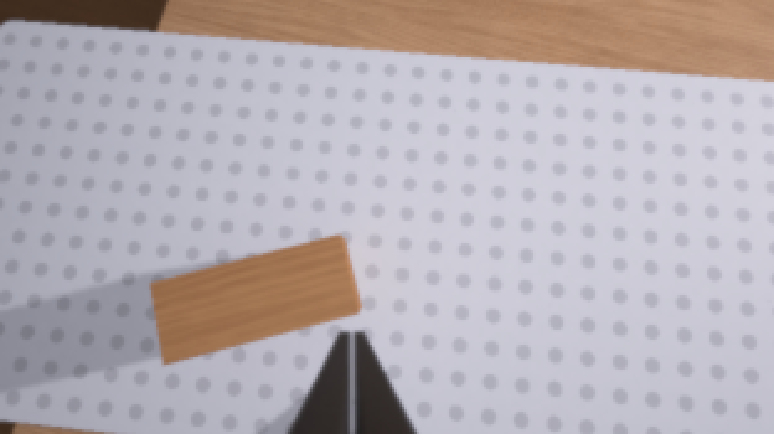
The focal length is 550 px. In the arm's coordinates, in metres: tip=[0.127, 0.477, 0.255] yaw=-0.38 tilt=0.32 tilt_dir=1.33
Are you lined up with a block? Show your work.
Block: at (254, 298)
Going straight down, the gripper lands at: (366, 306)
Error right in the picture ≈ -0.054 m
Error up in the picture ≈ 0.008 m
Picture right, in the arm's axes = (cos(yaw), sin(yaw)) = (cos(-0.38), sin(-0.38)) = (0.929, -0.371)
Picture up, in the arm's axes = (-sin(yaw), cos(yaw)) = (0.371, 0.929)
Move = error right × picture right + error up × picture up = -0.054 × (0.929, -0.371) + 0.008 × (0.371, 0.929) = (-0.047, 0.027) m
Target = tip + move = (0.127, 0.477) + (-0.047, 0.027) = (0.080, 0.504) m
Distance to move = √((-0.047)² + 0.027²) = 0.054 m
Lined up (within 0.02 m)? 0.054 ≥ 0.02, so no
